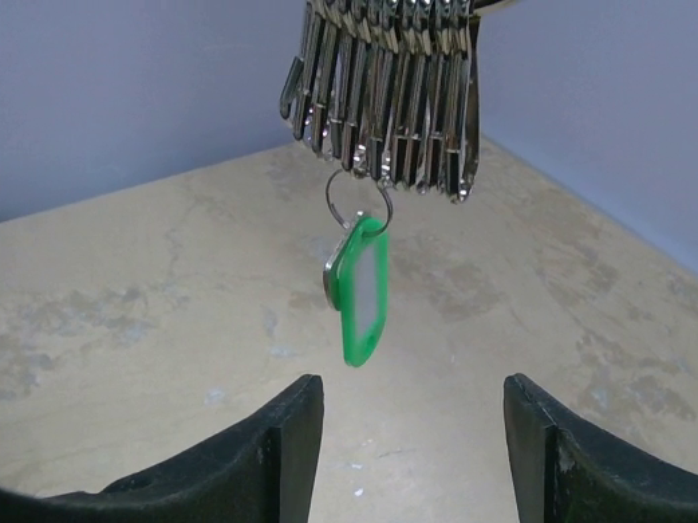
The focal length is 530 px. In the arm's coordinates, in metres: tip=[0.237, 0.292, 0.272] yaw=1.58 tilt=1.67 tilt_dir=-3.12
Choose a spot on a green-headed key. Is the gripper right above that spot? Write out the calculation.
Green-headed key: at (363, 291)
Spot straight below the gripper: (413, 384)
Gap right in the image: about -0.015 m
Gap up in the image: about 0.014 m
Image right, in the arm's axes = (cos(yaw), sin(yaw)) = (cos(1.58), sin(1.58)) = (-0.009, 1.000)
Image up, in the arm's axes = (-sin(yaw), cos(yaw)) = (-1.000, -0.009)
Move = gap right * image right + gap up * image up = -0.015 * (-0.009, 1.000) + 0.014 * (-1.000, -0.009) = (-0.014, -0.015) m
New position = tip + move = (0.237, 0.292) + (-0.014, -0.015) = (0.223, 0.277) m
Distance to move = sqrt((-0.014)^2 + (-0.015)^2) = 0.021 m
Lined up (within 0.02 m)? 0.021 >= 0.02, so no
